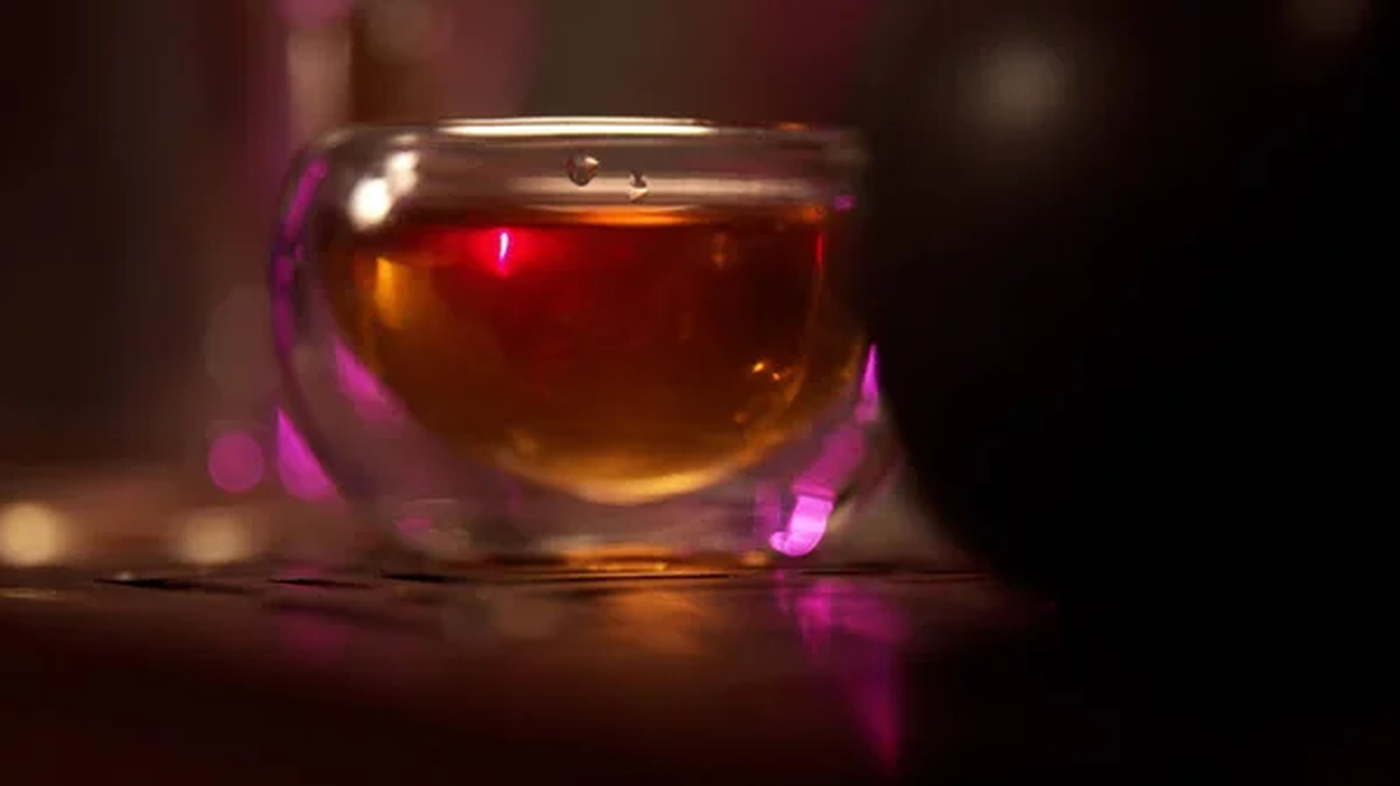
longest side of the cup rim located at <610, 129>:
5.9 cm
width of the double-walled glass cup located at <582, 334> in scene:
6.9 cm
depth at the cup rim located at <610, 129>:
31.2 cm
